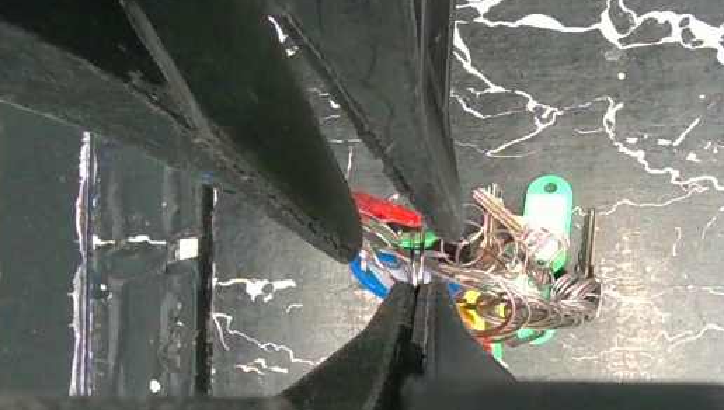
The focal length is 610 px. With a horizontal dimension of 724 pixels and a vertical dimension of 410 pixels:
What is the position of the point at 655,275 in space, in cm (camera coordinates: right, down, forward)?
(13.8, 3.3, 26.9)

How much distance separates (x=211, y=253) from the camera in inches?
13.05

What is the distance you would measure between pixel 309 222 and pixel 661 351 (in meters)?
0.213

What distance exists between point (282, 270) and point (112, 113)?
0.737 feet

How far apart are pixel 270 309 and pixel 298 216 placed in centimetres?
20.1

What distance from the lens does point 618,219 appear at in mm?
276

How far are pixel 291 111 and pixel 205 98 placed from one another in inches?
1.25

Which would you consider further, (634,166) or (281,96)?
(634,166)

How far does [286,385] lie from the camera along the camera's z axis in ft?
1.027

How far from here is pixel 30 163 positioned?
36.0 centimetres

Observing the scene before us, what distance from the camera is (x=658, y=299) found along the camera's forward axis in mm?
268

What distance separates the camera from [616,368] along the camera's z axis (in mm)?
271

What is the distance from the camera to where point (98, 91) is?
9.3cm

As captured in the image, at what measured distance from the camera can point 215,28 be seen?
11.2 cm

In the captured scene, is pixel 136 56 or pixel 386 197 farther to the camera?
pixel 386 197

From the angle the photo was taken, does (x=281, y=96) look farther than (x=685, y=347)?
No

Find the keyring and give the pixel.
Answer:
[416, 274]

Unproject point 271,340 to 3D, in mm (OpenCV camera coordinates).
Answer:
(-45, 69, 317)
